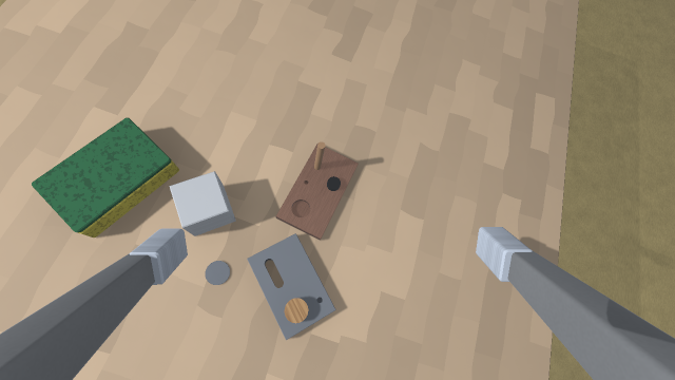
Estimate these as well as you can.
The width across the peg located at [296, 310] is 2.2 centimetres.
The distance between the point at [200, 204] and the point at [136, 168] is 7.9 centimetres.
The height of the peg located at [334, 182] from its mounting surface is 0.7 centimetres.
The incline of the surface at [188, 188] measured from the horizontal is 0 degrees.
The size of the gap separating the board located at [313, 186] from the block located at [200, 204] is 4.2 centimetres.
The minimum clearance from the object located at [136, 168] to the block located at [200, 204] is 2.7 centimetres.
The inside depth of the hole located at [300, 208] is 0.5 centimetres.
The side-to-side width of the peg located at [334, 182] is 1.5 centimetres.
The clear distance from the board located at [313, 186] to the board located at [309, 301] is 0.7 centimetres.
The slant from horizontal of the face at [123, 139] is 0 degrees.
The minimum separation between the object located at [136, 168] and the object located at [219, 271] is 9.8 centimetres.
